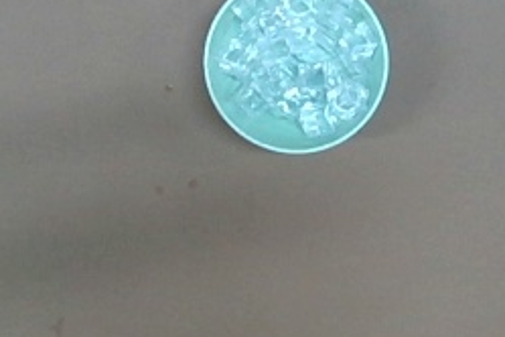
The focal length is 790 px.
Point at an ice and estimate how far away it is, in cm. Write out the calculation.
Pixel: (297, 61)
Edges: (232, 34), (365, 75)
Size in the image = √((365 - 232)² + (75 - 34)²) = 139 px
True size ≈ 10.5 cm
Depth = focal length · true size / size in the image = 790 · 10.5 / 139 = 59.7 cm
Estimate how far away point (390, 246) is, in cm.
64.6
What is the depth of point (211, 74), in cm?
58.2
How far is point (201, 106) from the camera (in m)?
0.629
